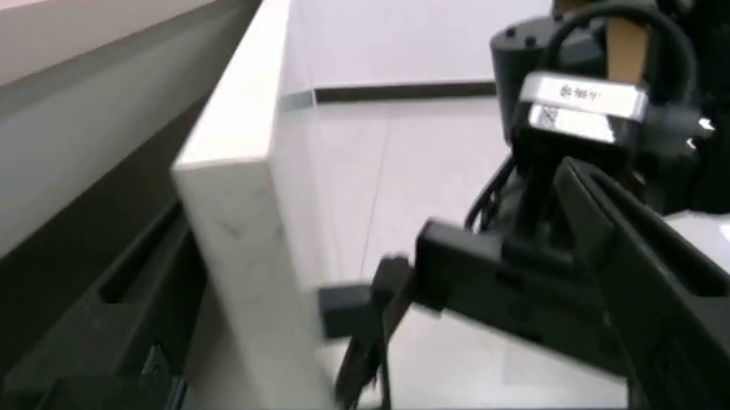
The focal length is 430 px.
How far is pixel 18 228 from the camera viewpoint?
0.16m

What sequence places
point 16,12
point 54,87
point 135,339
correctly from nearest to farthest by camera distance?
point 135,339 → point 16,12 → point 54,87

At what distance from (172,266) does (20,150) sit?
0.12 meters

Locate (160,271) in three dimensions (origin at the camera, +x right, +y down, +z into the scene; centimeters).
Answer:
(-4.1, 1.3, 8.5)

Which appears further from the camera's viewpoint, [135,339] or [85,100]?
[85,100]

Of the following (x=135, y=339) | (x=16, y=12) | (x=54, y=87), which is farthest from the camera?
(x=54, y=87)

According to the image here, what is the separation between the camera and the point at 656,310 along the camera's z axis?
0.268 ft

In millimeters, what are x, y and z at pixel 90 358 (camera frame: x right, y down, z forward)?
(-45, 25, 69)

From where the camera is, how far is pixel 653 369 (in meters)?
0.09

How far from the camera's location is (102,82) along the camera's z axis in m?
0.19

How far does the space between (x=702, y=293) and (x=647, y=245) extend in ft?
0.04

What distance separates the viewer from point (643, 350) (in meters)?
0.09

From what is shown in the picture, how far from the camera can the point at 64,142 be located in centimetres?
17.6

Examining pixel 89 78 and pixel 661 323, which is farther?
pixel 89 78

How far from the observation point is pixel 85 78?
181 millimetres

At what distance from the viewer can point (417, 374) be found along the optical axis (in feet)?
2.31

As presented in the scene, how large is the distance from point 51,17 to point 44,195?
74 mm

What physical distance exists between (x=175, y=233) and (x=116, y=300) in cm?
2.2

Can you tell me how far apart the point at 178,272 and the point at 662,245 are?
0.339ft

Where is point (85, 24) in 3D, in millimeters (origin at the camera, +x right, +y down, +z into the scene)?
(-95, -61, 142)

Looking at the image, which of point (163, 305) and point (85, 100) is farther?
point (85, 100)

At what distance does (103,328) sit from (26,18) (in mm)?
104

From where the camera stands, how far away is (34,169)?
0.16 m
